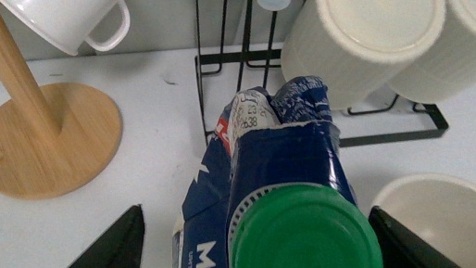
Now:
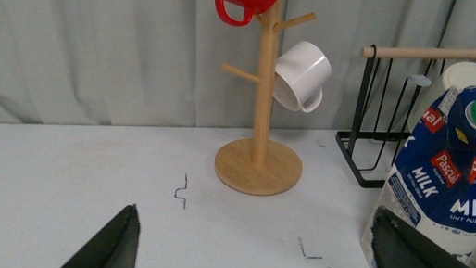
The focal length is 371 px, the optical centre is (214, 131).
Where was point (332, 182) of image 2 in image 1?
[167, 156]
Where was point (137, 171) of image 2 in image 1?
out of view
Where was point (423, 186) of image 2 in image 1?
out of view
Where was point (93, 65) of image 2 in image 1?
out of view
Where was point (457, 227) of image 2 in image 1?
out of view
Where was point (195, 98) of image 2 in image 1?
out of view
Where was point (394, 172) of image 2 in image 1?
[180, 226]
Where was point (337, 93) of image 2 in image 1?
out of view
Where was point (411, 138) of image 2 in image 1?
[203, 168]
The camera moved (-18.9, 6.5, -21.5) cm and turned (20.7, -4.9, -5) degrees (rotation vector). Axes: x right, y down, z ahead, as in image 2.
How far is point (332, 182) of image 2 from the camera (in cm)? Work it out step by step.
Match in image 1: (167, 156)
Lens distortion: small
Corrected for the turn = (167, 156) rotated by (-20.7, 4.9, 5) degrees = (188, 296)
Disparity in x = 188 − 332 = -144 px
Pixels from centre = 188 − 214 = -26 px
Depth = (focal length × move right − pixels from centre × move ahead) / disparity = (371 × (-18.9) − (-26) × (-21.5)) / (-144) = (-7011.9 − 559) / (-144) = -7570.9 / (-144) = 52.6 cm
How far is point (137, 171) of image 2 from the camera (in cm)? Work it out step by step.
Match in image 1: out of view, so can't triangulate
Estimated depth ≈ 53.5 cm
